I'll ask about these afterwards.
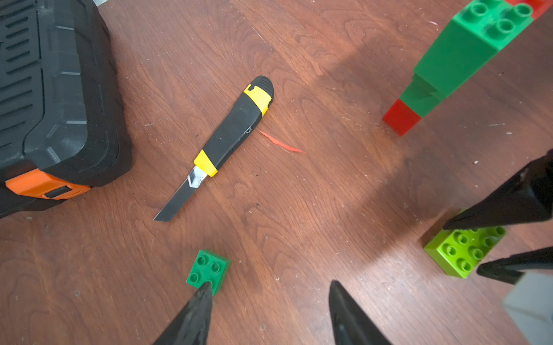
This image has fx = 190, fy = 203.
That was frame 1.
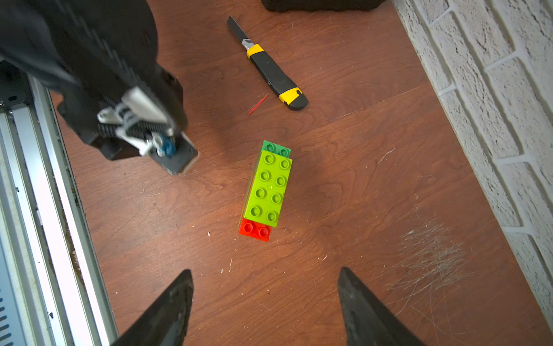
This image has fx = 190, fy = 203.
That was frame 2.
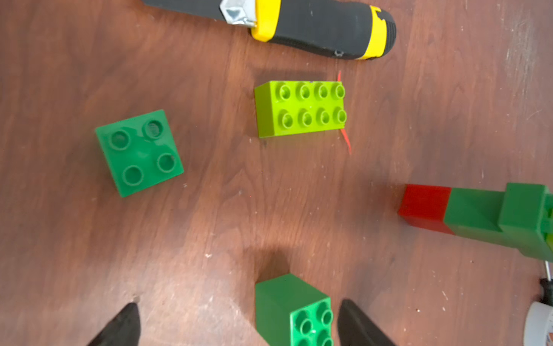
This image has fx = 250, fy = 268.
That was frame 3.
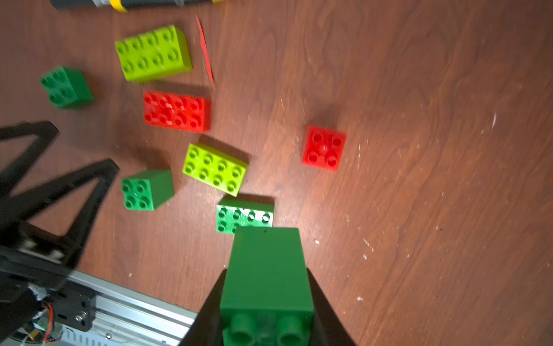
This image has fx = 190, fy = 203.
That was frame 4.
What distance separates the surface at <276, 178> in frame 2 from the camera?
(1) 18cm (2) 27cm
(1)
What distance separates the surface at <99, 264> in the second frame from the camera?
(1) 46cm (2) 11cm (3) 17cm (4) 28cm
(4)
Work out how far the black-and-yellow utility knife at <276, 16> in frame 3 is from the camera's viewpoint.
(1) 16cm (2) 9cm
(1)
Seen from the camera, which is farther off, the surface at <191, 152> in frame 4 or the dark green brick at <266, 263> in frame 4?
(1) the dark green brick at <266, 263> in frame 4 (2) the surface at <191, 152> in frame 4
(2)
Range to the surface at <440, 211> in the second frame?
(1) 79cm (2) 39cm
(2)
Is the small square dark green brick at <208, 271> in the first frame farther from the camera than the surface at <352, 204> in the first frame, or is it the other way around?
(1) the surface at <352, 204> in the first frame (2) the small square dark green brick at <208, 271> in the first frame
(1)
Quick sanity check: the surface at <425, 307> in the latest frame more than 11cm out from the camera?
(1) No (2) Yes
(2)
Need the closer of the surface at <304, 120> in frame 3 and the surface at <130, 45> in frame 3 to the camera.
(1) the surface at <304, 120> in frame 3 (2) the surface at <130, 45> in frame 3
(2)
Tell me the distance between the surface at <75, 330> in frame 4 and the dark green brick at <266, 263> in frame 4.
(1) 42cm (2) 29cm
(1)
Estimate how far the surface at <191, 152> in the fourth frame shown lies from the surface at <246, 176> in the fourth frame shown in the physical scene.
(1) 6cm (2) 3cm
(1)
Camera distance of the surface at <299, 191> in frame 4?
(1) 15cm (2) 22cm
(2)
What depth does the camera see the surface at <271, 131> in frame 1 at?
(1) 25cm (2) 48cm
(1)
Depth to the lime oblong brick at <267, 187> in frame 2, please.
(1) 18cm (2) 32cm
(1)
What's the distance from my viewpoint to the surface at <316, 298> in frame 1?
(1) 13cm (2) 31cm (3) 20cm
(3)
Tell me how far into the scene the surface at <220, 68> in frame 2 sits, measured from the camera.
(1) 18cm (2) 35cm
(2)
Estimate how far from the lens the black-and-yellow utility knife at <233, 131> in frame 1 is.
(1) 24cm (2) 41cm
(1)
